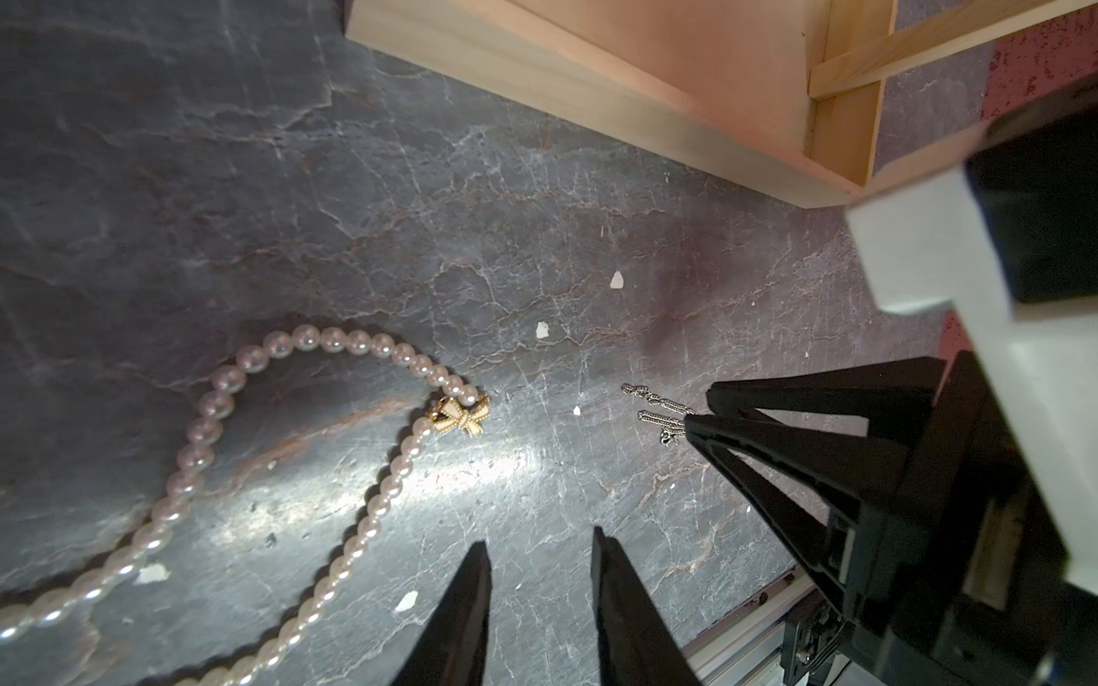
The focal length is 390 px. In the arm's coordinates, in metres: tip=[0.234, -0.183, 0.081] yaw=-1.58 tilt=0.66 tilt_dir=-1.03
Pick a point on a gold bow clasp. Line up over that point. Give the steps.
Gold bow clasp: at (461, 416)
Where the gripper would land: (445, 453)
Offset right in the picture ~ 0.004 m
Offset up in the picture ~ 0.015 m
Picture right, in the arm's axes = (cos(yaw), sin(yaw)) = (cos(-1.58), sin(-1.58)) = (-0.009, -1.000)
Picture up, in the arm's axes = (-sin(yaw), cos(yaw)) = (1.000, -0.009)
Move = offset right * picture right + offset up * picture up = 0.004 * (-0.009, -1.000) + 0.015 * (1.000, -0.009) = (0.015, -0.004) m
Target = tip + move = (0.234, -0.183) + (0.015, -0.004) = (0.249, -0.187) m
Distance to move = sqrt(0.015**2 + (-0.004)**2) = 0.016 m
Already lined up (within 0.02 m)? 0.016 < 0.02, so yes
